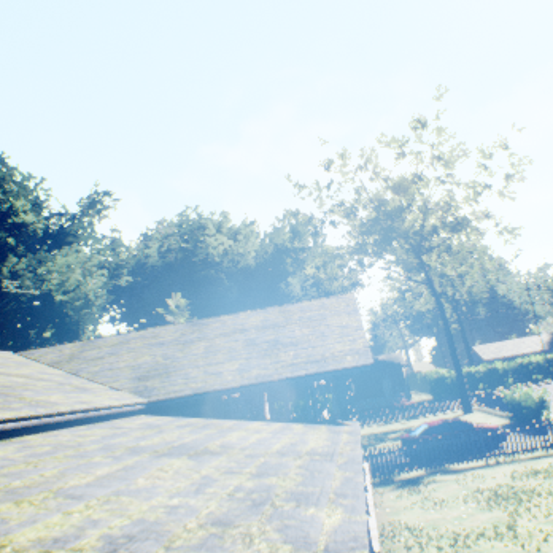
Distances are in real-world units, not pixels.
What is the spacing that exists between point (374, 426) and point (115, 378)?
33.8 meters

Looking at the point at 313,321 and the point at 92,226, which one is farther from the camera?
the point at 92,226

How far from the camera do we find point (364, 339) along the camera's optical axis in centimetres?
1084

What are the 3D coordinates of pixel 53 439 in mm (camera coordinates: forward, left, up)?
(6243, 2548, -1901)

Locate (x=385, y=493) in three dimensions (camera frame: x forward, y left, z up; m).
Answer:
(18.34, -4.06, -7.94)

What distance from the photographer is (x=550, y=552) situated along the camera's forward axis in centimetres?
1035

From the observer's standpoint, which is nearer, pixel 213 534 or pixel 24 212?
pixel 213 534

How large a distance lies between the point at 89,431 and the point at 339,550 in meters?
5.42

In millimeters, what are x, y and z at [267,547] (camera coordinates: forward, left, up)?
(2512, 28, -1323)

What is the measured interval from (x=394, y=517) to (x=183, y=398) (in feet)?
29.4

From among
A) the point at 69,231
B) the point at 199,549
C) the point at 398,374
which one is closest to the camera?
the point at 199,549

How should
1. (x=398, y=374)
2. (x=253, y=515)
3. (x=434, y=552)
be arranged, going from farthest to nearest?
(x=398, y=374)
(x=434, y=552)
(x=253, y=515)

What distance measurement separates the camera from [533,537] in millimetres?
11324

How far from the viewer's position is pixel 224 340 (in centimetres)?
1304

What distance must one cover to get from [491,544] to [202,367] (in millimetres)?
7791

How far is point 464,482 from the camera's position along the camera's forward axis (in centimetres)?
1766

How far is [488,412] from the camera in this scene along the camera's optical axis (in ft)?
121

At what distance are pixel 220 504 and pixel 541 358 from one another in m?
62.7

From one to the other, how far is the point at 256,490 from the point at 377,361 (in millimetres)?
64733

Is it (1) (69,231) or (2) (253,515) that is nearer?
(2) (253,515)

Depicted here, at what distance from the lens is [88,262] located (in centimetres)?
4015

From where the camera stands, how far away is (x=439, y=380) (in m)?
58.0

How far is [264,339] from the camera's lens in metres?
12.4
